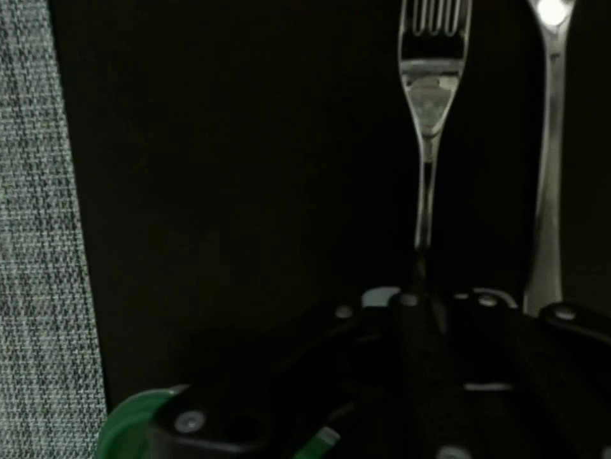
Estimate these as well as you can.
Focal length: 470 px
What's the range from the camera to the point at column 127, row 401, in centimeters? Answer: 16.1 centimeters
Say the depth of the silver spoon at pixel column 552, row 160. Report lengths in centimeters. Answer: 15.4 centimeters
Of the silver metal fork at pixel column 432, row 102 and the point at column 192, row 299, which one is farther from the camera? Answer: the point at column 192, row 299
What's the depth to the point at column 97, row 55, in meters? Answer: 0.170 meters
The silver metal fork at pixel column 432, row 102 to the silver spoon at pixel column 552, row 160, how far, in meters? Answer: 0.045 meters
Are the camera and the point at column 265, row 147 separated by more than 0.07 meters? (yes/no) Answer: yes
